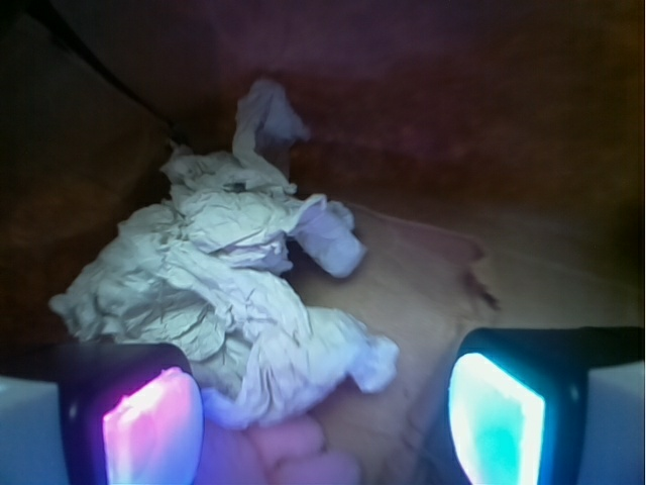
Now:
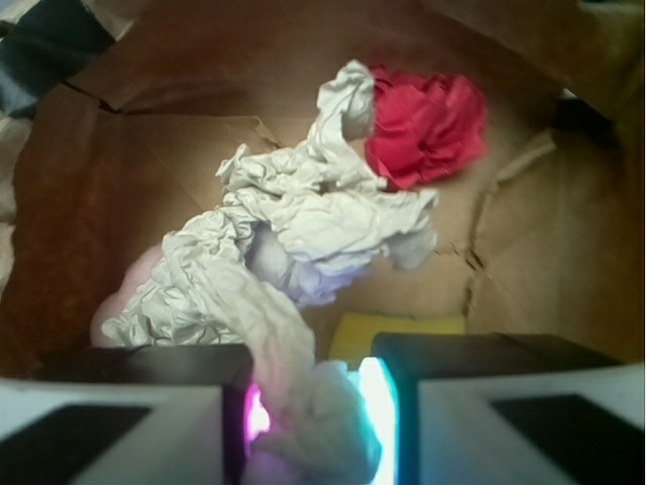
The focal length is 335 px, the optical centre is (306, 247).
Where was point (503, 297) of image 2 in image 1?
out of view
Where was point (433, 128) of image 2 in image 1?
moved
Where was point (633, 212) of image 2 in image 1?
out of view
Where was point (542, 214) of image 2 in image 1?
out of view
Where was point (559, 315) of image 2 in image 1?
out of view
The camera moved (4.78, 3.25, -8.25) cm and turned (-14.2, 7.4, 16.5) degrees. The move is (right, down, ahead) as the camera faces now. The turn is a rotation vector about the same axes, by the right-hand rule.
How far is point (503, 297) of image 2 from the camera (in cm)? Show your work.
Match in image 1: out of view, so can't triangulate
Depth by eye ≈ 16.5 cm
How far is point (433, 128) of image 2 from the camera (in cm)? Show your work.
Match in image 1: it moved, so can't triangulate
Depth by eye ≈ 13.1 cm
